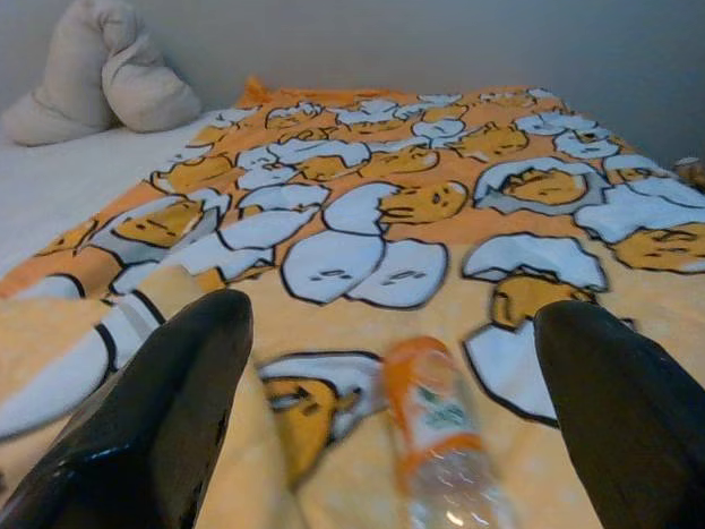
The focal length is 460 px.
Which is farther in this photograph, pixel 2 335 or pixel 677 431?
pixel 2 335

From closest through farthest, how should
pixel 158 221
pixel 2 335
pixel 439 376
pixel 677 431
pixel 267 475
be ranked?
pixel 677 431
pixel 267 475
pixel 439 376
pixel 2 335
pixel 158 221

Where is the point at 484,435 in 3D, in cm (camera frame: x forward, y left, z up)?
(30.0, -8.7, -11.2)

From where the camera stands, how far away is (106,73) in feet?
3.463

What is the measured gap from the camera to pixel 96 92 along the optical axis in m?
1.082

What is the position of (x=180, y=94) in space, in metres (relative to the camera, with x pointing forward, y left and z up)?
(1.087, 0.405, 0.400)

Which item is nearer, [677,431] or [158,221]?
[677,431]

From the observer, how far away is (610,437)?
73 millimetres

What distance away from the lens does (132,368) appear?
68 mm

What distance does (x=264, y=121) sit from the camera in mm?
1015

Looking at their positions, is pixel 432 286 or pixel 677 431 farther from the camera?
pixel 432 286

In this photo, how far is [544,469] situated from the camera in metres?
0.277

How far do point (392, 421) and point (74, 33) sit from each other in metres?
1.146

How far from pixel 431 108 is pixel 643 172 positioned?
489 mm

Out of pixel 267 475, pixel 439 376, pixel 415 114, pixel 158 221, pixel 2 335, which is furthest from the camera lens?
pixel 415 114

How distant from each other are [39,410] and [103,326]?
69 millimetres

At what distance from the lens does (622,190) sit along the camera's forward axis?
0.587m

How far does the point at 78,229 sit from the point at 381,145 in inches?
19.74

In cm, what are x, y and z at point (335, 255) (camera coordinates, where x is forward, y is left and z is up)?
(50.9, 1.8, 0.9)

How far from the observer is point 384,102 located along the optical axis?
3.576 ft

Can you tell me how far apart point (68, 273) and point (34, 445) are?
279mm

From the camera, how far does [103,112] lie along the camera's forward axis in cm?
111.4

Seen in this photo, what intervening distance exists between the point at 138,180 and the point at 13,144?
55.7 cm
